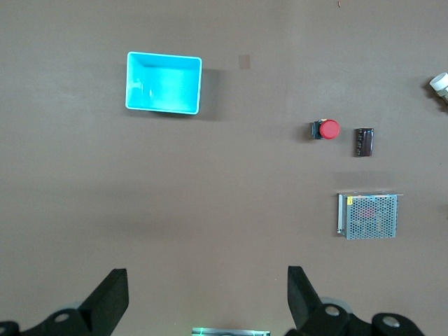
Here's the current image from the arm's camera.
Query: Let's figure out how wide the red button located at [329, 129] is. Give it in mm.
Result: approximately 40 mm
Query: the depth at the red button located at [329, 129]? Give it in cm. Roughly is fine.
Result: approximately 53 cm
